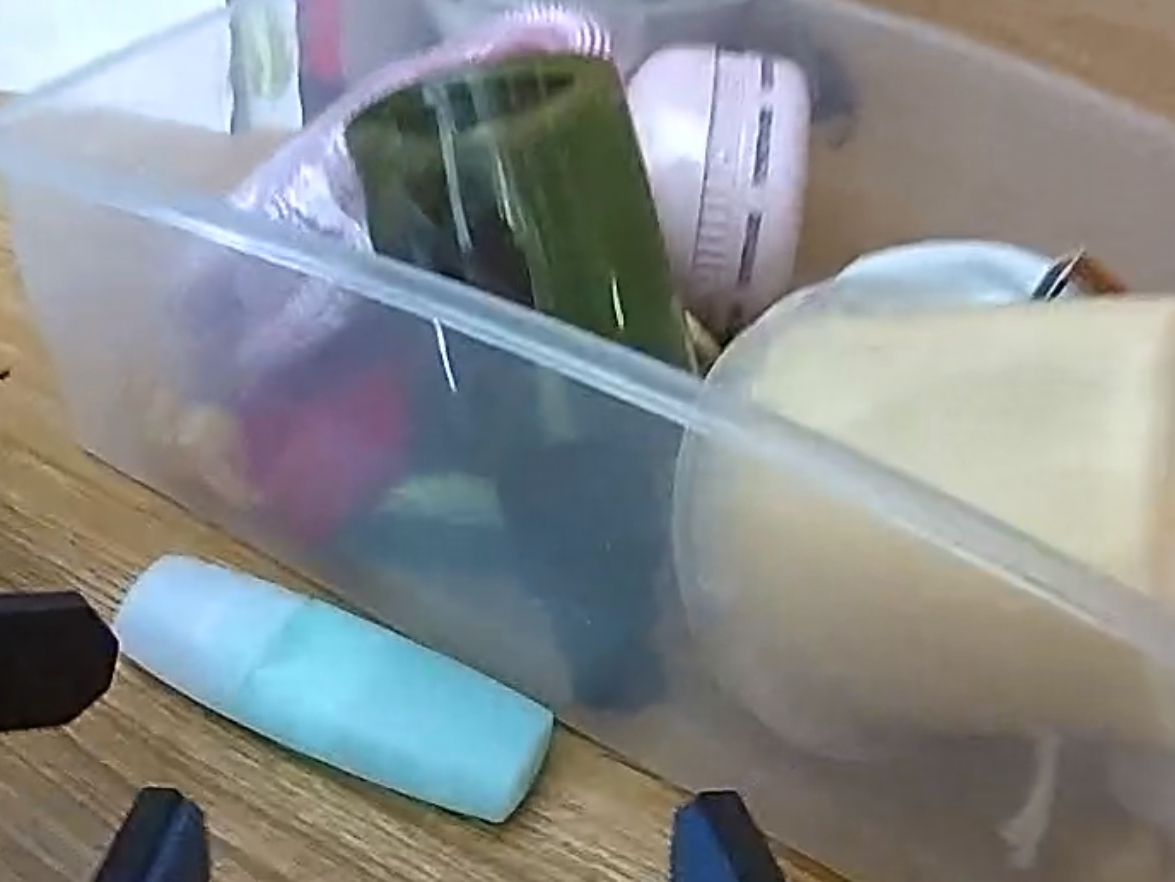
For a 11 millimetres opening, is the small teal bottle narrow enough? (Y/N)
N.
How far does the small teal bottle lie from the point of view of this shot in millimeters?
In this image, the depth of the small teal bottle is roughly 157 millimetres.
